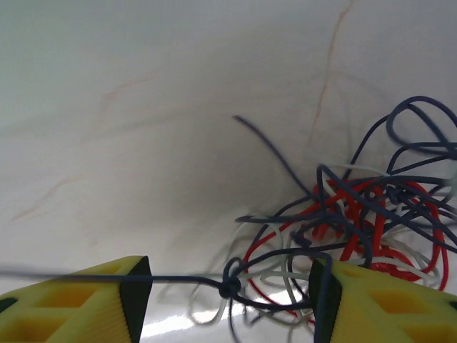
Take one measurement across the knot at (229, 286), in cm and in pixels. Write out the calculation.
True span ≈ 1.2 cm
Edges: (219, 294), (239, 281)
Span in pixels = √((239 − 219)² + (294 − 281)²) = 24 px
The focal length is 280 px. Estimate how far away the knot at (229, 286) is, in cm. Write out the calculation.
Distance = focal length × true span ÷ span in pixels = 280 × 1.2 ÷ 24 = 14.0 cm
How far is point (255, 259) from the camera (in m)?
0.138
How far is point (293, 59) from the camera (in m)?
0.135
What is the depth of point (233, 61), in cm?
13.6
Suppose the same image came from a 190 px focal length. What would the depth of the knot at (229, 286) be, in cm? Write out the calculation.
Distance = focal length × true span ÷ span in pixels = 190 × 1.2 ÷ 24 = 9.5 cm
